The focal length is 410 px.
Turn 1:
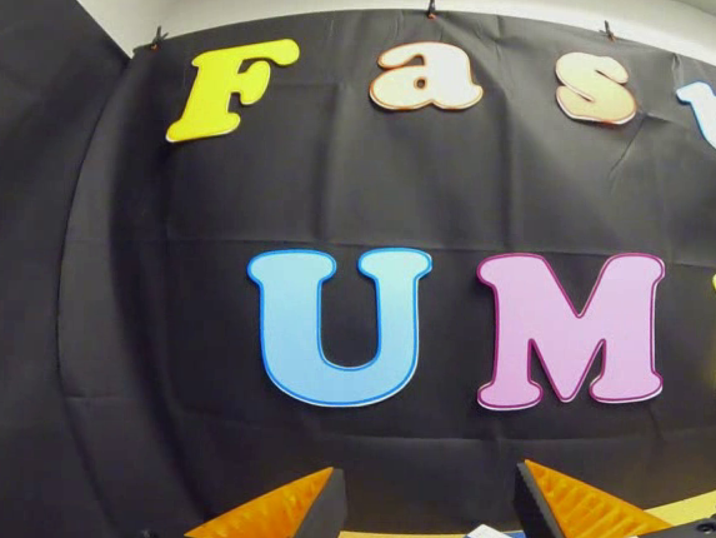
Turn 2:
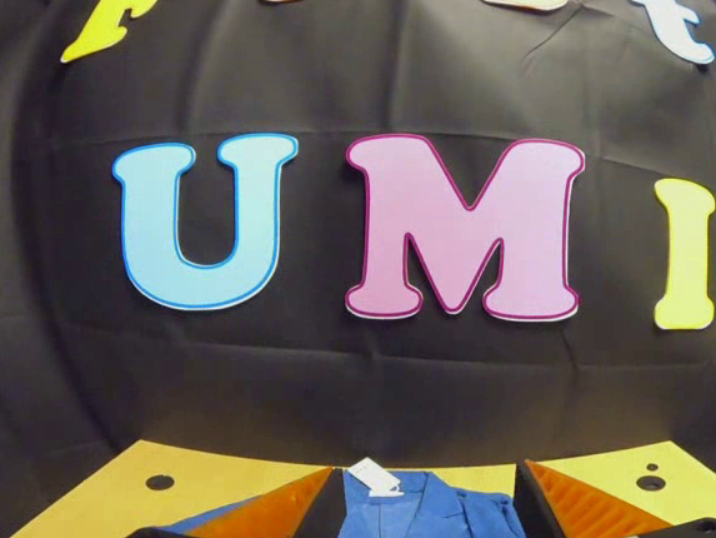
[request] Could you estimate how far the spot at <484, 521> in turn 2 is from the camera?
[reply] 0.470 m
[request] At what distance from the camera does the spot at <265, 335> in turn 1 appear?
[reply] 0.738 m
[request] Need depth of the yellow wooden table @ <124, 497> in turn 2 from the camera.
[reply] 0.511 m
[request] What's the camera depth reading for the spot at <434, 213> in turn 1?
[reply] 0.752 m
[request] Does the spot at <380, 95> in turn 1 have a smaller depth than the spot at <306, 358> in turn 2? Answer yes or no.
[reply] No
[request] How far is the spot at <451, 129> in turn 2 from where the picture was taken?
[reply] 0.619 m
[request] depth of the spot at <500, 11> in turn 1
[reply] 0.936 m
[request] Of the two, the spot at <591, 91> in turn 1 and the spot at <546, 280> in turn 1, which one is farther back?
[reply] The spot at <591, 91> in turn 1
